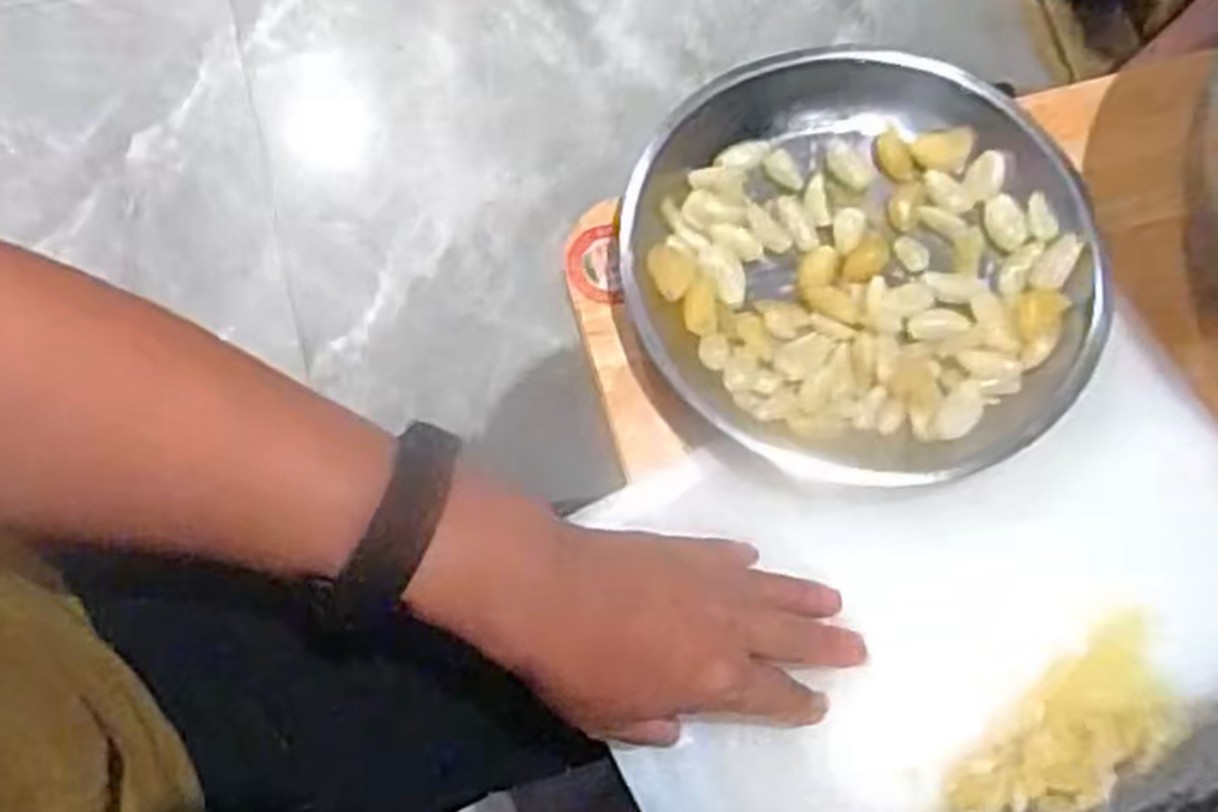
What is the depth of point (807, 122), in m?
0.507
